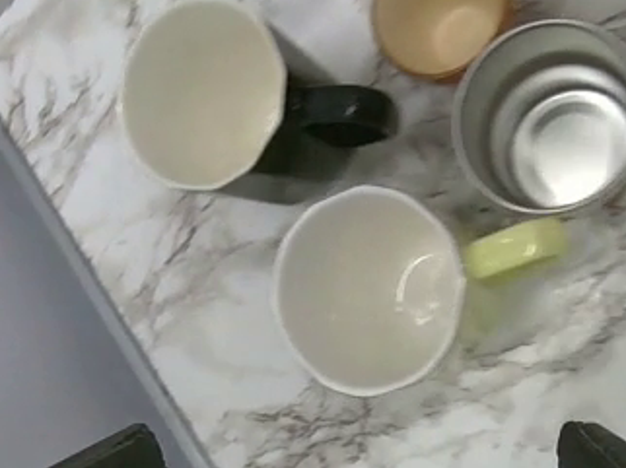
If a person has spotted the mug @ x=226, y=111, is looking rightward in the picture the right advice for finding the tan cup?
Yes
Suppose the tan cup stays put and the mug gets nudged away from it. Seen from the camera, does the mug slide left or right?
Left
